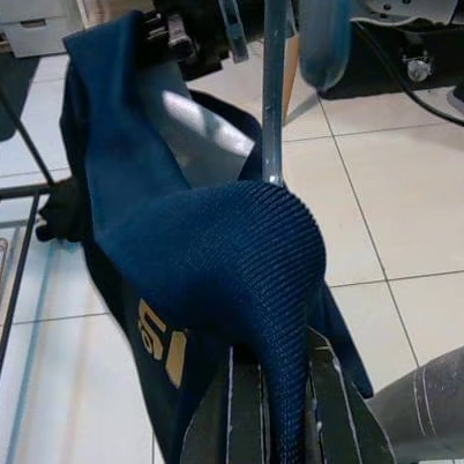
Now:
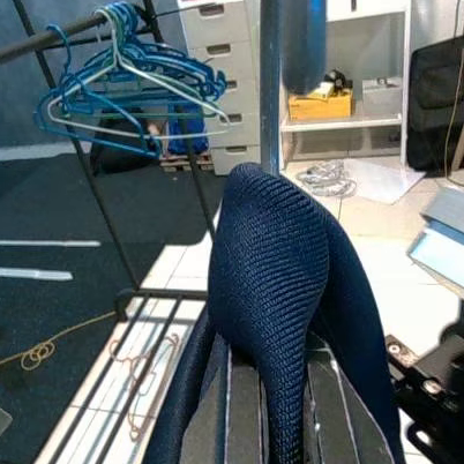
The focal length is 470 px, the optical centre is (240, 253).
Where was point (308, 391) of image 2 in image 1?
on the gripper
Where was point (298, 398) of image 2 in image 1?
on the gripper
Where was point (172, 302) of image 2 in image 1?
out of view
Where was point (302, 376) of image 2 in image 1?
on the gripper
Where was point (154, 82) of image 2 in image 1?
out of view
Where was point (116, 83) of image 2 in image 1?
out of view
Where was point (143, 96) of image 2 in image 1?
out of view
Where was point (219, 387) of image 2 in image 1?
on the gripper
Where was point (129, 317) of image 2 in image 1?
out of view
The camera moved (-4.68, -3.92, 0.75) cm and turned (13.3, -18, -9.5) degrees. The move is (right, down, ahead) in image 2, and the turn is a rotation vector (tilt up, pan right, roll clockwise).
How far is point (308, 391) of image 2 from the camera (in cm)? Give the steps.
Same point in image 1: it moves with the camera, so can't triangulate
Depth ≈ 7.6 cm
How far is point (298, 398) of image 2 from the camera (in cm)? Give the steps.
Same point in image 1: it moves with the camera, so can't triangulate
Depth ≈ 7.4 cm
